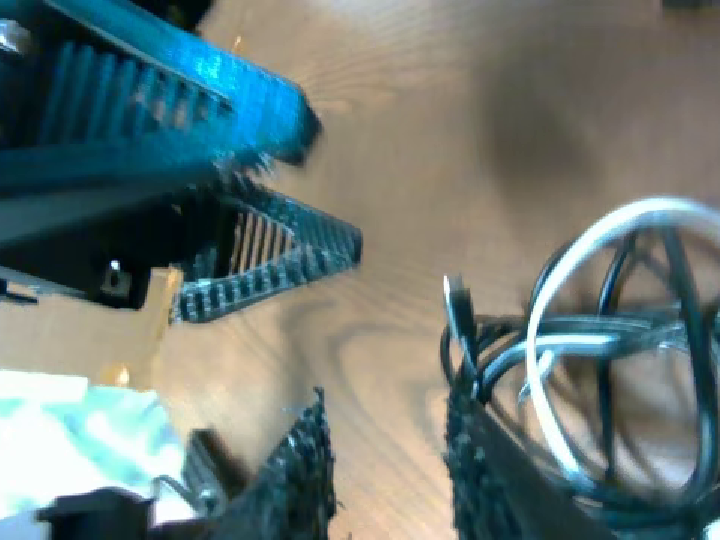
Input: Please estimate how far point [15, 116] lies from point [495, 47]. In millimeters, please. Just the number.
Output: 293
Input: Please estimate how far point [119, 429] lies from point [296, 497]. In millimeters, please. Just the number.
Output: 976
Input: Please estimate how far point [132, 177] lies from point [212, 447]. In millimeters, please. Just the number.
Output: 523
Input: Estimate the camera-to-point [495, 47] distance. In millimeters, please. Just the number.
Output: 315
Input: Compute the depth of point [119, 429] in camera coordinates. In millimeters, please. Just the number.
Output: 906
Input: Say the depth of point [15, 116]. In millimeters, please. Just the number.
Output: 96
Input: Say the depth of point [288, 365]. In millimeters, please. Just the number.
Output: 463
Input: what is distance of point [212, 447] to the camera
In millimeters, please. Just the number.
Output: 555
